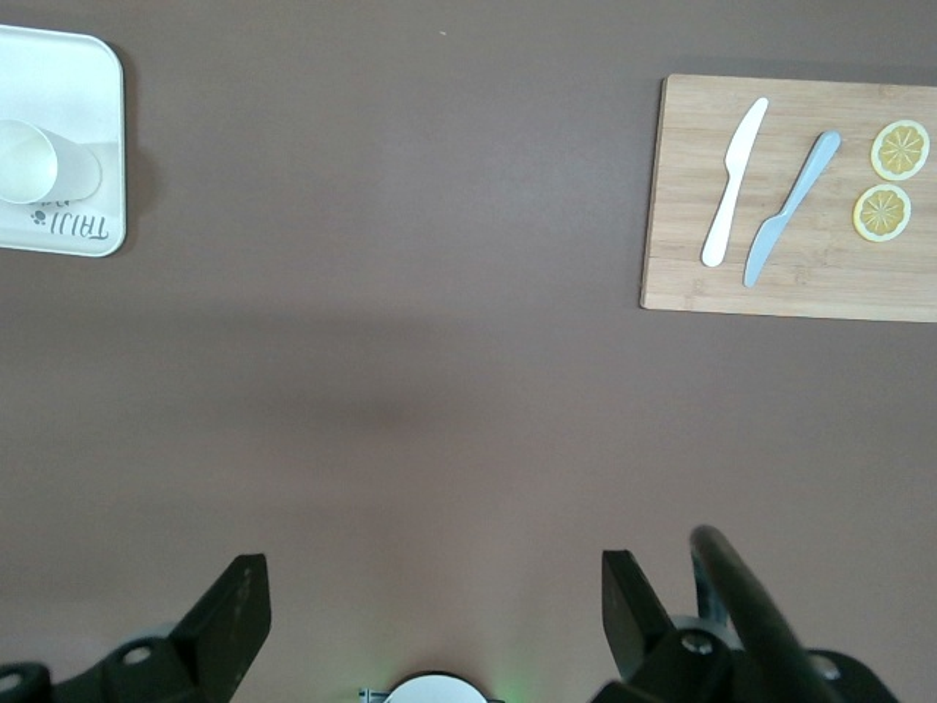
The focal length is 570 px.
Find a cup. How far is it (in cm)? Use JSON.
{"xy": [44, 167], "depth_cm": 59.3}
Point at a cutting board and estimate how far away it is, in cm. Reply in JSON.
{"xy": [824, 271], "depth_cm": 60.1}
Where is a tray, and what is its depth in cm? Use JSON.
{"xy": [60, 79], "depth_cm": 57.6}
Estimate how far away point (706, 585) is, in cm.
12.7
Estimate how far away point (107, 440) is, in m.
0.66
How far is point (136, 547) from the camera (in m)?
0.68
